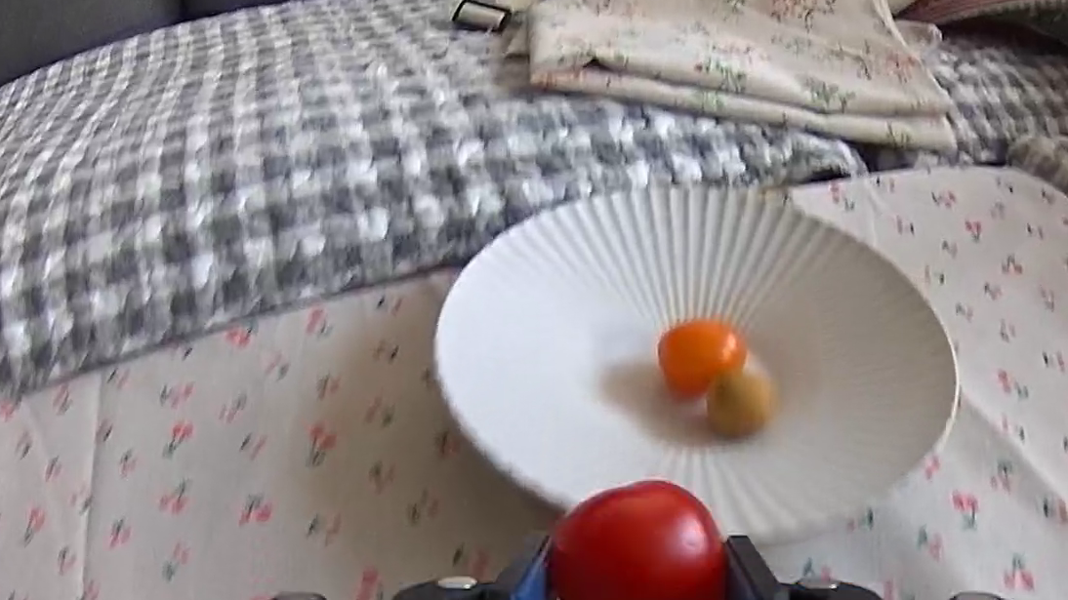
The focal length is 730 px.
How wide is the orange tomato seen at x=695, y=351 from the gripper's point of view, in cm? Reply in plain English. Best guess: 3.5 cm.
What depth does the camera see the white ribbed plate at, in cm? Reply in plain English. Its depth is about 32.0 cm.
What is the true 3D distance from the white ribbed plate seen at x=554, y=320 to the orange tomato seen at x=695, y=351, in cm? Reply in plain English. About 6.6 cm apart.
